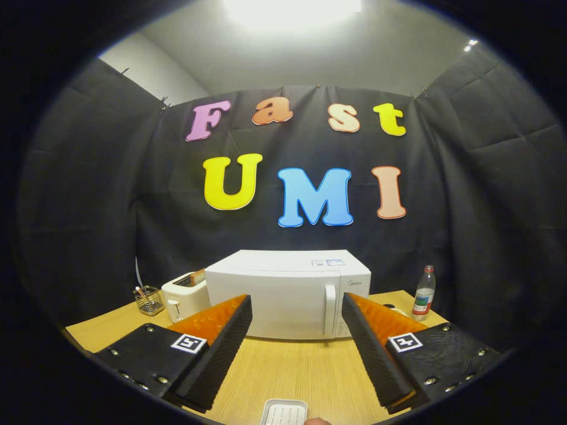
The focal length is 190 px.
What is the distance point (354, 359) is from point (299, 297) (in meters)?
0.221

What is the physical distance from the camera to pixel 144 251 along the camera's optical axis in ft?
2.765

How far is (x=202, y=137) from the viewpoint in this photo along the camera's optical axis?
0.953 m

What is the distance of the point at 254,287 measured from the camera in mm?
392

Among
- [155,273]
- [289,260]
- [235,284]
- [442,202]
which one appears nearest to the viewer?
[235,284]

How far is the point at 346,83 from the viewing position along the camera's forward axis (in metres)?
0.991

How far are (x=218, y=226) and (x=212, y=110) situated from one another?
2.644 feet

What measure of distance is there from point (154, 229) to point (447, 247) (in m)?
1.490

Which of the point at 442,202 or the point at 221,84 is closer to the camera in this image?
the point at 442,202

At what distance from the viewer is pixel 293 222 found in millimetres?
859

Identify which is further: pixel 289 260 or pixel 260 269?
pixel 289 260

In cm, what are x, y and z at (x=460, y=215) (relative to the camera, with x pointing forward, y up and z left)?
(58.3, -0.5, -76.9)

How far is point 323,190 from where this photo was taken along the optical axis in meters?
0.855

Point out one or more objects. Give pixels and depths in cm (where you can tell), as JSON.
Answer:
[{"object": "wooden worktop", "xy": [295, 372]}, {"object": "bottle", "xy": [424, 293], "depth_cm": 37.6}, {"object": "wire basket", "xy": [149, 300]}, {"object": "small white tray", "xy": [284, 412]}, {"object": "toaster", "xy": [185, 297], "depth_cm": 42.4}, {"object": "microwave", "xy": [289, 295], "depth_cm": 38.3}]

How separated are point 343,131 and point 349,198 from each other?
0.404 m

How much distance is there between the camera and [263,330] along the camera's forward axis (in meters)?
0.401

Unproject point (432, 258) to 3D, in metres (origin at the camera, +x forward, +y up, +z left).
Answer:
(0.711, -0.250, -0.716)

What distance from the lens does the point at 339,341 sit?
36.5cm
